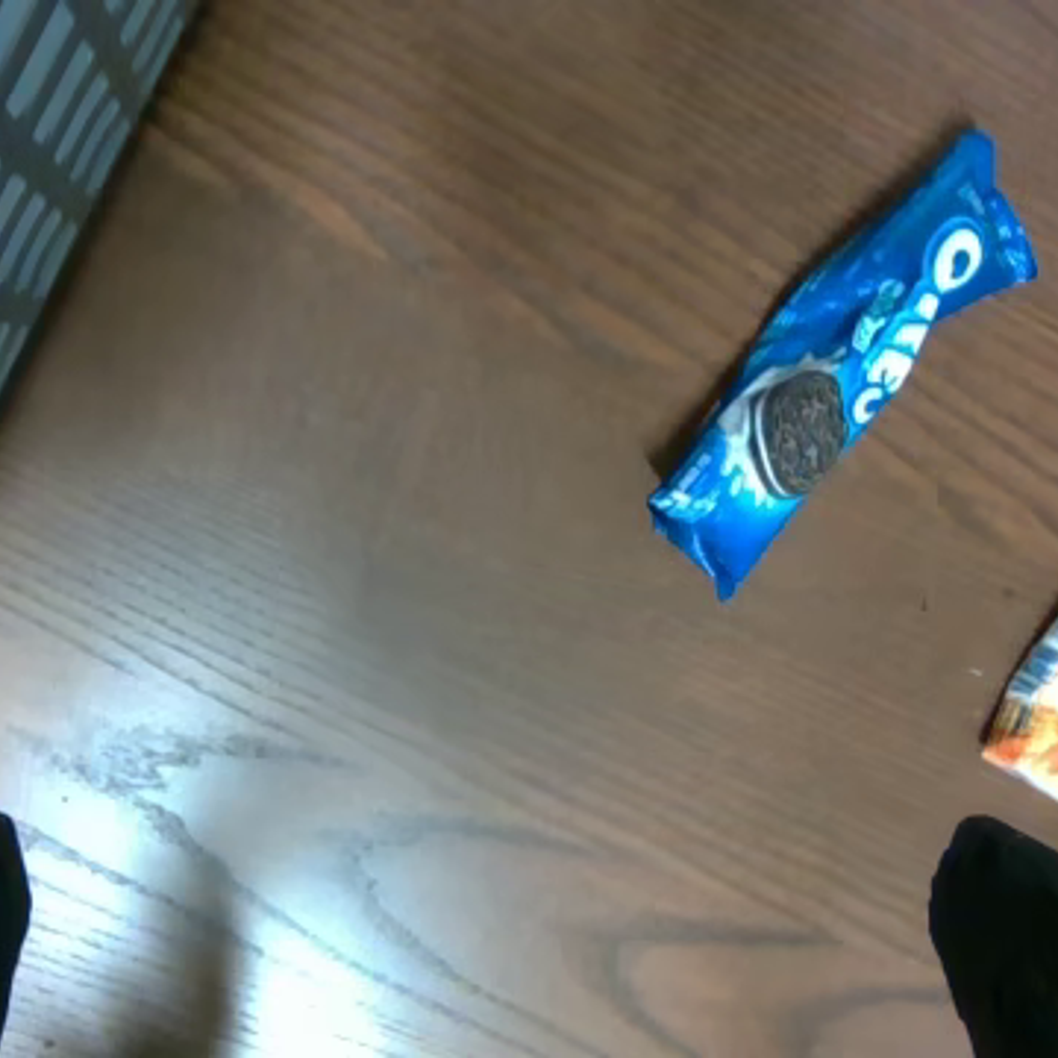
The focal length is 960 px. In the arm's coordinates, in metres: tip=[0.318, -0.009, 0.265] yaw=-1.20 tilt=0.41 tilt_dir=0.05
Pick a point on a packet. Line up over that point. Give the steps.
Packet: at (941, 254)
Where the gripper would land: (373, 572)
Error right in the picture ≈ 0.199 m
Error up in the picture ≈ 0.118 m
Picture right, in the arm's axes = (cos(yaw), sin(yaw)) = (cos(-1.20), sin(-1.20)) = (0.362, -0.932)
Picture up, in the arm's axes = (-sin(yaw), cos(yaw)) = (0.932, 0.362)
Move = error right * picture right + error up * picture up = 0.199 * (0.362, -0.932) + 0.118 * (0.932, 0.362) = (0.182, -0.143) m
Target = tip + move = (0.318, -0.009) + (0.182, -0.143) = (0.500, -0.152) m
Distance to move = sqrt(0.182^2 + (-0.143)^2) = 0.231 m
Already lined up (within 0.02 m)? 0.231 >= 0.02, so no
